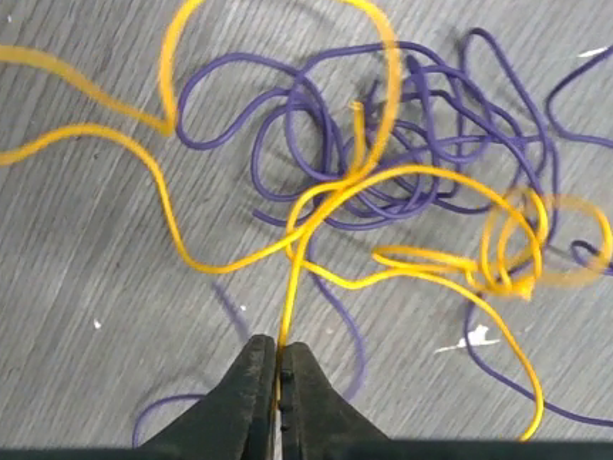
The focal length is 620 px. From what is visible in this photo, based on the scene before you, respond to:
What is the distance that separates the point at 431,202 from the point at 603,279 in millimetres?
75

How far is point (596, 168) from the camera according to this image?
0.673ft

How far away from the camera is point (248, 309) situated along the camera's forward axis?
0.195m

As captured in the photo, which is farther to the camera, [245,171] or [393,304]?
[393,304]

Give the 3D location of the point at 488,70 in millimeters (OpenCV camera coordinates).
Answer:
(54, -47, 188)

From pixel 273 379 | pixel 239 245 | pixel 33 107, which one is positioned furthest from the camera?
pixel 239 245

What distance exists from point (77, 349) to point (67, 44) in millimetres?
90

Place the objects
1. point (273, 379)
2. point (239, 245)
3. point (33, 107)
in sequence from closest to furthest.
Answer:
point (273, 379)
point (33, 107)
point (239, 245)

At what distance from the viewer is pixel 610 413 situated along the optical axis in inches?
9.42

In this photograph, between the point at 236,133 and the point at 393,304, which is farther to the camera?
the point at 393,304

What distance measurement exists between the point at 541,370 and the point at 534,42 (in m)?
0.116

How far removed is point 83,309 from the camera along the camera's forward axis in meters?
0.185

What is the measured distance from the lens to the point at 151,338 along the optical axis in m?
0.192

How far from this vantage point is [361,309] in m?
0.204

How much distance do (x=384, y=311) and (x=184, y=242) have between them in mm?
70

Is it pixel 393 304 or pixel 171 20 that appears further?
pixel 393 304

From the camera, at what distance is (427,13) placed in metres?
0.180

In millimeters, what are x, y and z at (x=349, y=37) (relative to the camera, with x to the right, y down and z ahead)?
(12, -53, 177)

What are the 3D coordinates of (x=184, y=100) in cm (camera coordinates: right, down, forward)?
(-3.4, -3.6, 17.3)

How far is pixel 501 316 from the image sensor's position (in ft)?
0.707

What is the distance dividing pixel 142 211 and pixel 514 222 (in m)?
0.119

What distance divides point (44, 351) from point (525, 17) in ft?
0.577

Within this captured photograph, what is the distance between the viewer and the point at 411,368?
0.215 meters
